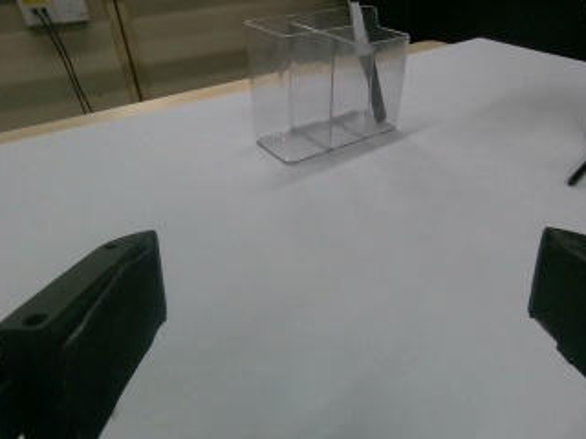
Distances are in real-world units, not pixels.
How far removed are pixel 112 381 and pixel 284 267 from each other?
0.529 feet

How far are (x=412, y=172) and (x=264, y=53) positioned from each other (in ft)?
0.478

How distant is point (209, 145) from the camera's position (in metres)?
0.359

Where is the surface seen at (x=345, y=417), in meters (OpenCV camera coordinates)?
(0.021, 0.081, 0.161)

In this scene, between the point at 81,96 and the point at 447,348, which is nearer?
the point at 447,348

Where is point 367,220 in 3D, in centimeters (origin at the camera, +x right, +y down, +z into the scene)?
(5.0, 0.1, 26.6)

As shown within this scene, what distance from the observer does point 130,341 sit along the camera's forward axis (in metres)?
0.079

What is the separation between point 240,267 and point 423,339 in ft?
0.352

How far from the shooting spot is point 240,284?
8.75 inches

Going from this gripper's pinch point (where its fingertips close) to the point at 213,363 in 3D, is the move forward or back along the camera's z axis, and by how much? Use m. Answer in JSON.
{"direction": "forward", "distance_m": 0.070}

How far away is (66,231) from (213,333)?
5.39 inches

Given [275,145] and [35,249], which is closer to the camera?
[35,249]

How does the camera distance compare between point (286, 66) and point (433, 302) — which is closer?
point (433, 302)

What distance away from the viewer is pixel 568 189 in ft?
0.955

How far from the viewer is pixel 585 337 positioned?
75 millimetres

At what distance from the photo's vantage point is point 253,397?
0.555 ft

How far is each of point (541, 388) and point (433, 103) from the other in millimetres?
337

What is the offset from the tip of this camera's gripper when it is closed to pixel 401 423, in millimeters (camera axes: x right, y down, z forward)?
(30, 75, 45)

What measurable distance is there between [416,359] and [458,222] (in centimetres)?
11.6

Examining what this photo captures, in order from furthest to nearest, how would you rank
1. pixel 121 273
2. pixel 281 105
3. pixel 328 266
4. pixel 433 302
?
pixel 281 105 → pixel 328 266 → pixel 433 302 → pixel 121 273

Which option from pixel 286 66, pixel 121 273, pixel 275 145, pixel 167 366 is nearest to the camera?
pixel 121 273

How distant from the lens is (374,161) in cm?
32.9

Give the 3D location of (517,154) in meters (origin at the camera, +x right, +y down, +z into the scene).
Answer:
(0.195, -0.056, 0.336)

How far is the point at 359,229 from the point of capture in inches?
10.20

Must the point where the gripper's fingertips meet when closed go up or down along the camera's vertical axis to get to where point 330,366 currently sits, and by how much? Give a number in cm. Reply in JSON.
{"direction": "down", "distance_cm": 5.9}

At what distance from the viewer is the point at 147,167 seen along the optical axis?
32.9 cm

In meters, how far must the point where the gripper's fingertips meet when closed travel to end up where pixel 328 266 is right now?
0.121
